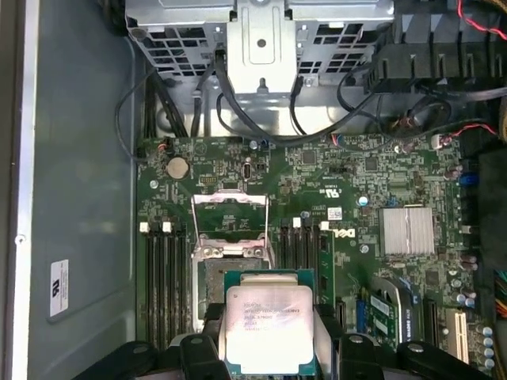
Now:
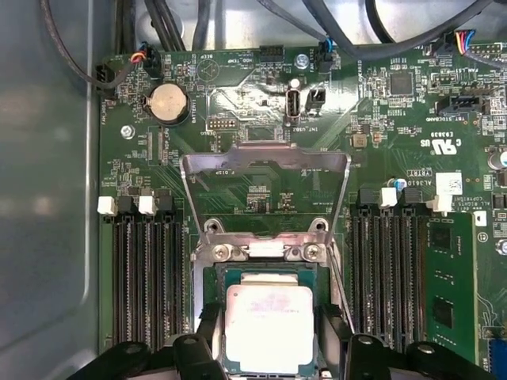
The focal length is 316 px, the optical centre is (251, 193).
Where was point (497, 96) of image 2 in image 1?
[360, 165]
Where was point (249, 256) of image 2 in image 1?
[223, 254]
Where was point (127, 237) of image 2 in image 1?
[153, 244]
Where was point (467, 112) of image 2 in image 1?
[345, 174]
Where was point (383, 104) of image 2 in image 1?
[298, 169]
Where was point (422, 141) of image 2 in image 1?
[320, 190]
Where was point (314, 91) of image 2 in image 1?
[258, 164]
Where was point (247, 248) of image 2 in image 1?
[222, 249]
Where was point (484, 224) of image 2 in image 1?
[353, 236]
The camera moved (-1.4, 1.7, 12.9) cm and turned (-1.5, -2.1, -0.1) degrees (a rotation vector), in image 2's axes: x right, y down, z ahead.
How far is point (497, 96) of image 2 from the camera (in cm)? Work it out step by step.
In image 1: (360, 165)
Lens distortion: small
Without the rotation = (360, 165) rotated by (1.5, 2.1, 0.1) degrees = (374, 156)
Parallax in x = 374 - 497 = -123 px
Pixels from centre = 374 - 251 = 123 px
Depth = (focal length * move right - pixels from centre * move ahead) / parallax = (316 * (-1.4) - 123 * 12.9) / (-123) = (-442.4 - 1586.7) / (-123) = -2029.1 / (-123) = 16.5 cm
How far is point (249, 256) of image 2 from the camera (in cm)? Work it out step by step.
In image 1: (223, 254)
Lens distortion: small
Without the rotation = (223, 254) rotated by (1.5, 2.1, 0.1) degrees = (235, 245)
Parallax in x = 235 - 249 = -14 px
Pixels from centre = 235 - 251 = -16 px
Depth = (focal length * move right - pixels from centre * move ahead) / parallax = (316 * (-1.4) - (-16) * 12.9) / (-14) = (-442.4 - (-206.4)) / (-14) = -236 / (-14) = 16.9 cm
